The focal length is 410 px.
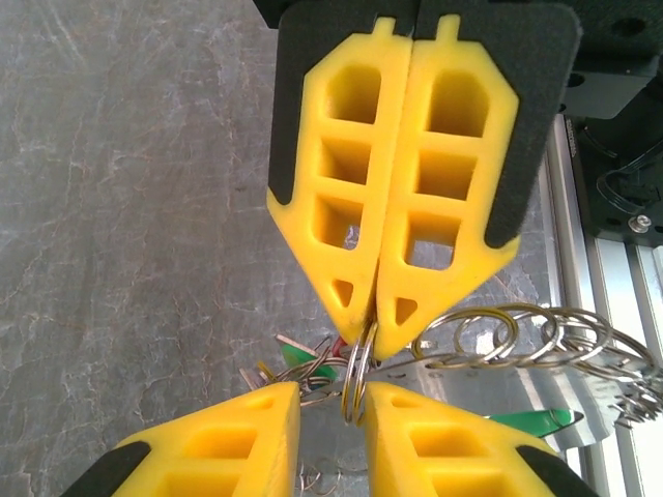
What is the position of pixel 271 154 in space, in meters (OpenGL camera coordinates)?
(-0.011, 0.019, -0.083)

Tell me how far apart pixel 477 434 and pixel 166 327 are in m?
0.22

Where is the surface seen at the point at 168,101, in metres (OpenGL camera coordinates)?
(-0.137, 0.128, -0.352)

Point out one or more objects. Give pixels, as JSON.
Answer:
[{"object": "ring", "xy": [355, 378]}]

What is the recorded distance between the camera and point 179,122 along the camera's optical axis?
0.34m

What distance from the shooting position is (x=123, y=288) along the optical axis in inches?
10.35

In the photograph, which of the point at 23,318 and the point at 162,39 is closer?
the point at 23,318

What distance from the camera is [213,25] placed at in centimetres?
41.1

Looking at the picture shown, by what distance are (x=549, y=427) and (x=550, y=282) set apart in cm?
18.3

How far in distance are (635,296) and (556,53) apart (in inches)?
11.26

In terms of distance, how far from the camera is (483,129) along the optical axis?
2.97 inches

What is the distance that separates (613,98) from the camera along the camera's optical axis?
0.349 ft

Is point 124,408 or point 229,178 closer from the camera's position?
point 124,408

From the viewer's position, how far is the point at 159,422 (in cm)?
22.4

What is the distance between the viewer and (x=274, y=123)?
0.08 m

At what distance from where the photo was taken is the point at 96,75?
0.36 metres
